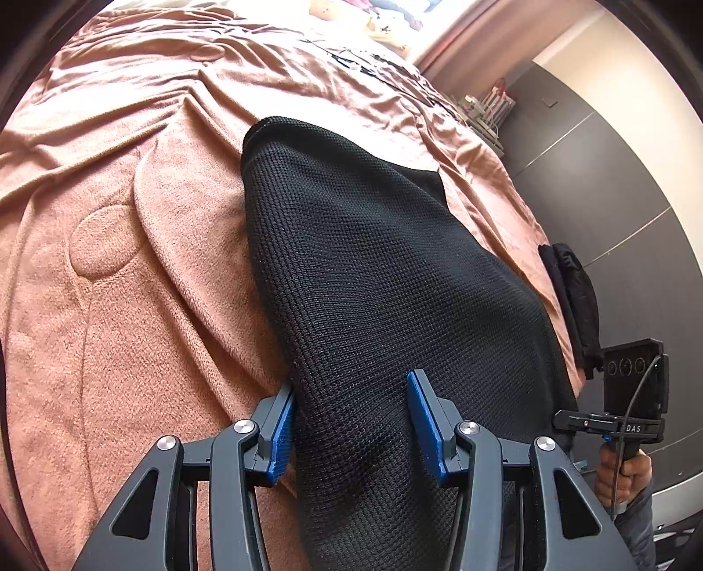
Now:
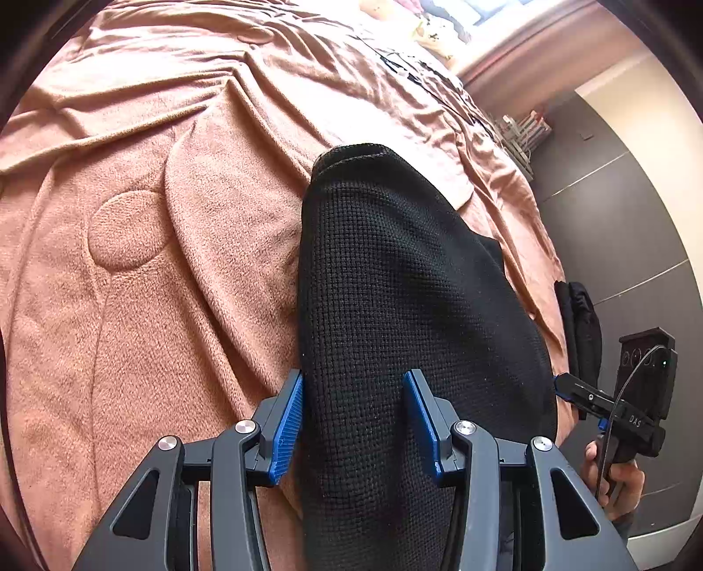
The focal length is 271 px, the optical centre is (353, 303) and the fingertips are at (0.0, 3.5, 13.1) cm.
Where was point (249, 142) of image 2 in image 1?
[209, 150]
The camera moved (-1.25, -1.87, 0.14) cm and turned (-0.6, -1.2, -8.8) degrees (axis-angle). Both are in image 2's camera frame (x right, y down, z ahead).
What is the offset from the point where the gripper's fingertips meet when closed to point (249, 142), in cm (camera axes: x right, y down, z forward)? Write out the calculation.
Same point in image 1: (209, 150)
Lens distortion: too large to triangulate
Estimated depth ≈ 16.5 cm
Right of the camera ≈ -7.8 cm
Down from the camera ≈ -12.0 cm
Offset = (right, down, depth) − fingertips = (-7.8, -12.0, 16.5) − (0.0, 3.5, 13.1) = (-7.8, -15.5, 3.4) cm
If I closed now, would that point be between the fingertips? no
